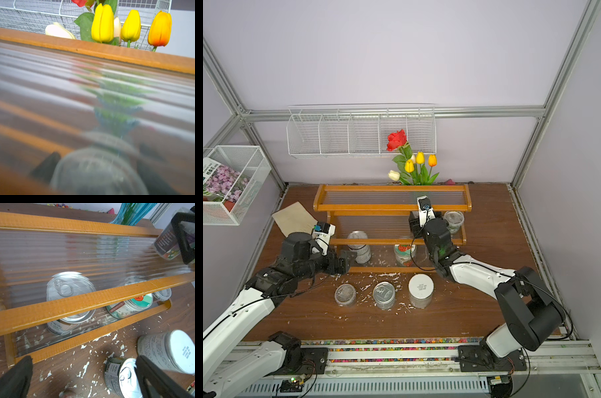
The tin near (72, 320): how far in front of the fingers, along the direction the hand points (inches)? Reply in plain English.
2.1 in.
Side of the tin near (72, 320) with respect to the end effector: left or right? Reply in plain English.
Pretty sure it's left.
